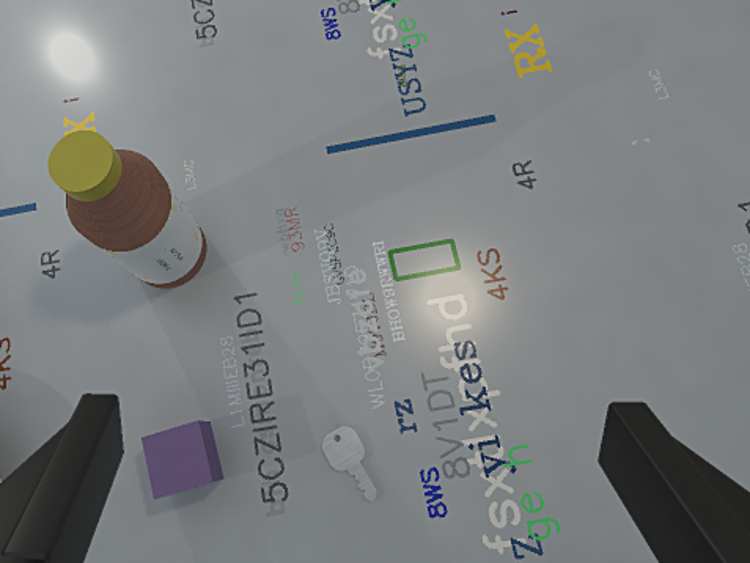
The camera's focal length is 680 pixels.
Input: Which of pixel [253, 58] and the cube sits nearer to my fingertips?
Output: cube
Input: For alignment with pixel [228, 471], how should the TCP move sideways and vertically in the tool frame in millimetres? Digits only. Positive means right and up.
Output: [-50, -210]
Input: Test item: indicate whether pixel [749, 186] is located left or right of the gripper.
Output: right
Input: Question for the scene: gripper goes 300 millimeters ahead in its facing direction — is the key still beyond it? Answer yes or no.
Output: No
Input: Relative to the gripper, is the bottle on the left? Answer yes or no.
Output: Yes
